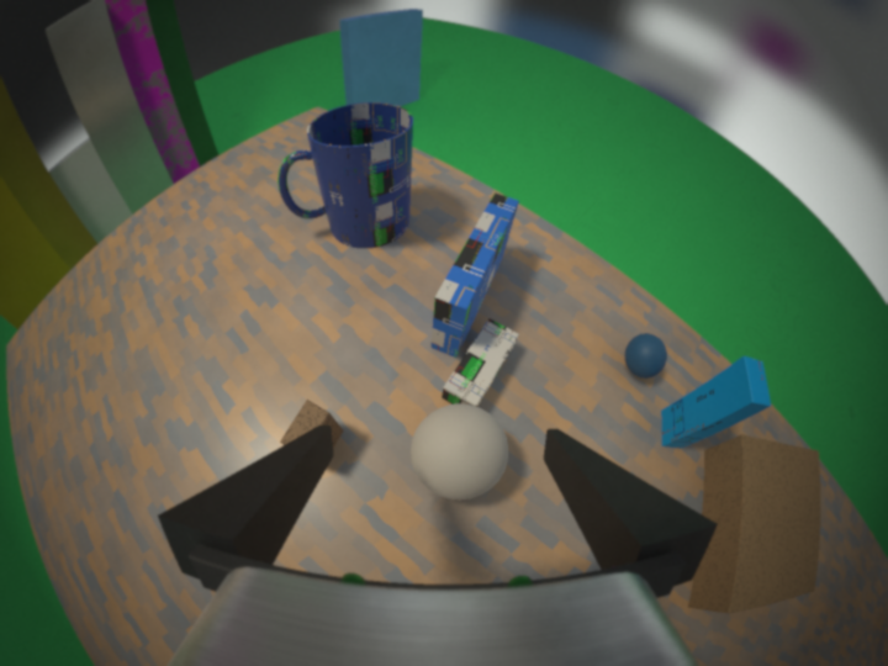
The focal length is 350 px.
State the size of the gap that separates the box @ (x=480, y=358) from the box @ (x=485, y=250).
0.8 centimeters.
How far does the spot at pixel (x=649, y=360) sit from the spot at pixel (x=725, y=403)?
8.5 centimeters.
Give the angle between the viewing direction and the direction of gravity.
30°.
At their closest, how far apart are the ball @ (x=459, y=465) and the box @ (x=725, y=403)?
16.0 centimeters.
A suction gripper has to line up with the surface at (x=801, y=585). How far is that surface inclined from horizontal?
0°.
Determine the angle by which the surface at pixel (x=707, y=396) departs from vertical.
0°.
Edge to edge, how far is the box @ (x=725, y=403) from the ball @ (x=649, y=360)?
3.1 centimeters.
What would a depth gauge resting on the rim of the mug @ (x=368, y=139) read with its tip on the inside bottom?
12.4 centimeters.
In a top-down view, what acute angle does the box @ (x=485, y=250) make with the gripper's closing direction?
67°.
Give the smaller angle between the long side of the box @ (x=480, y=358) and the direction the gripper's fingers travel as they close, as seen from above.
59°.
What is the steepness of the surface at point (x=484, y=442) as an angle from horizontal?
21°.
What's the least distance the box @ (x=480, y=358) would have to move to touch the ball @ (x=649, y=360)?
10.8 centimeters.
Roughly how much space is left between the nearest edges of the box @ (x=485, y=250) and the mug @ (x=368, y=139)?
8.4 centimeters.
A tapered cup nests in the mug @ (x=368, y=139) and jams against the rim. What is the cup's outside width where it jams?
9.5 centimeters.
